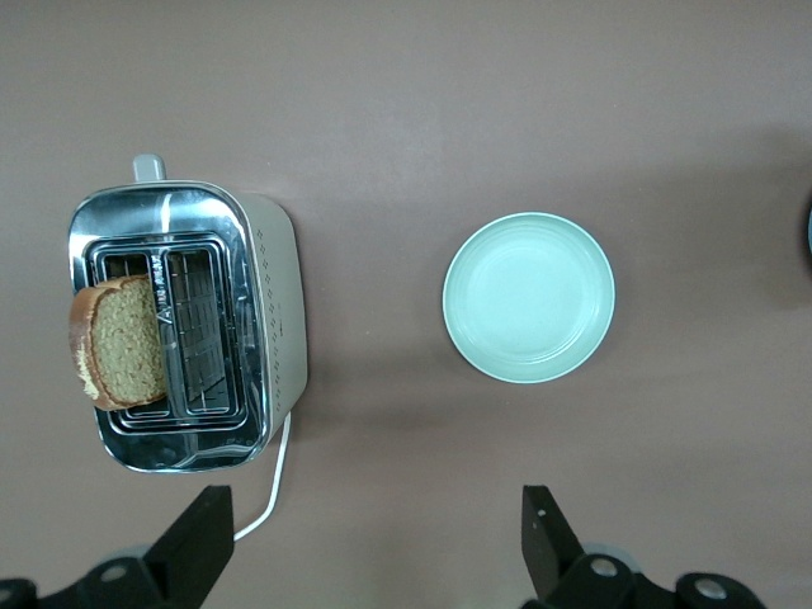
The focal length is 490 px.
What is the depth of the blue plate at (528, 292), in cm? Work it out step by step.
Actual size ≈ 19.9 cm
Opposite edges: (443, 297), (614, 297)
Apparent size = 614 - 443 = 171 px
Depth = focal length × actual size / apparent size = 490 × 19.9 / 171 = 57.0 cm
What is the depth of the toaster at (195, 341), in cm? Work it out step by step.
Actual size ≈ 24.7 cm
Opposite edges: (170, 180), (215, 468)
Apparent size = √((215 - 170)² + (468 - 180)²) = 291 px
Depth = focal length × actual size / apparent size = 490 × 24.7 / 291 = 41.6 cm
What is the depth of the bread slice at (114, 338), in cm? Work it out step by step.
Actual size ≈ 10.1 cm
Opposite edges: (105, 282), (126, 408)
Apparent size = √((126 - 105)² + (408 - 282)²) = 128 px
Depth = focal length × actual size / apparent size = 490 × 10.1 / 128 = 38.7 cm
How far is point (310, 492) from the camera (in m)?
0.626
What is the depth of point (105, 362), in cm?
37.4
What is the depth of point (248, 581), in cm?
64.4
